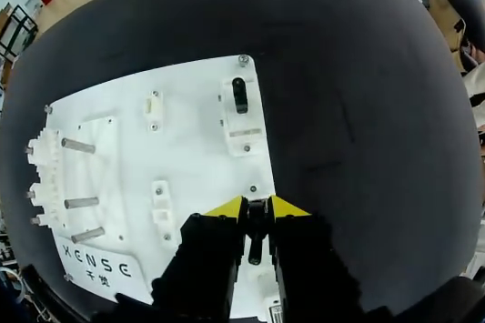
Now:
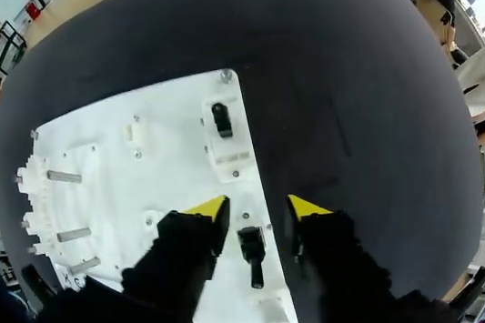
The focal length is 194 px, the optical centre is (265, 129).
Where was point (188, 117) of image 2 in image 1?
[206, 95]
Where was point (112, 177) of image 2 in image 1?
[126, 149]
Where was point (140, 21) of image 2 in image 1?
[161, 6]
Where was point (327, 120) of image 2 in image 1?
[333, 108]
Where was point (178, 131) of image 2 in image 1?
[195, 107]
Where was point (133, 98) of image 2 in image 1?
[153, 76]
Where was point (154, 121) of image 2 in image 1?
[172, 97]
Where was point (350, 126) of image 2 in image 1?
[355, 116]
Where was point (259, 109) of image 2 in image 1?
[272, 93]
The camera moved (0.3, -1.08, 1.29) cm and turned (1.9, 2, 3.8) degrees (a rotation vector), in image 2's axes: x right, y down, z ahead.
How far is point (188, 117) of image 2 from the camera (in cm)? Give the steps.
Match in image 1: (206, 95)
Lens distortion: small
Corrected for the turn = (206, 95) rotated by (-1.9, -2, -3.8) degrees = (197, 105)
Disparity in y = 105 - 117 = -12 px
Pixels from centre = 105 - 129 = -24 px
Depth = (focal length · move down - pixels from centre · move ahead) / disparity = (194 · (-1.08) - (-24) · 1.29) / (-12) = (-209.52 - (-30.96)) / (-12) = -178.56 / (-12) = 14.9 cm
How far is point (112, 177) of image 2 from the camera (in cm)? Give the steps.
Match in image 1: (126, 149)
Lens distortion: too large to triangulate
Estimated depth ≈ 12.5 cm
